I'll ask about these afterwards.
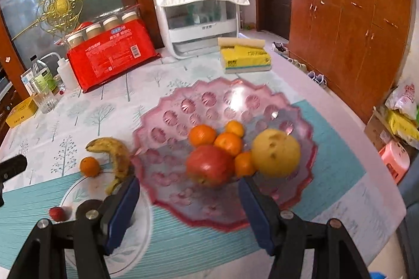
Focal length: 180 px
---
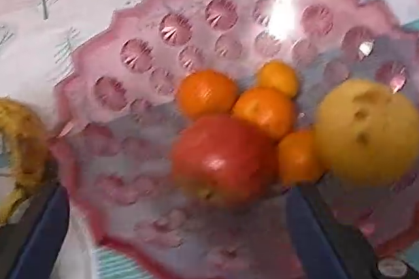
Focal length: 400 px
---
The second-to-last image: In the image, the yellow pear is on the right.
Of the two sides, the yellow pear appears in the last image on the right.
